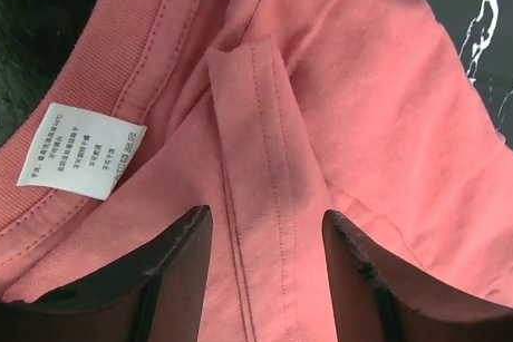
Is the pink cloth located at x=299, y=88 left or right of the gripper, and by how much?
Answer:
right: 1.1 centimetres
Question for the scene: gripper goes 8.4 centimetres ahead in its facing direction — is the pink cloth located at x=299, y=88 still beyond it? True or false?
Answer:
false
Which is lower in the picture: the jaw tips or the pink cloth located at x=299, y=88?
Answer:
the jaw tips
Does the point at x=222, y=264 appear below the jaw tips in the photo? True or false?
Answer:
true
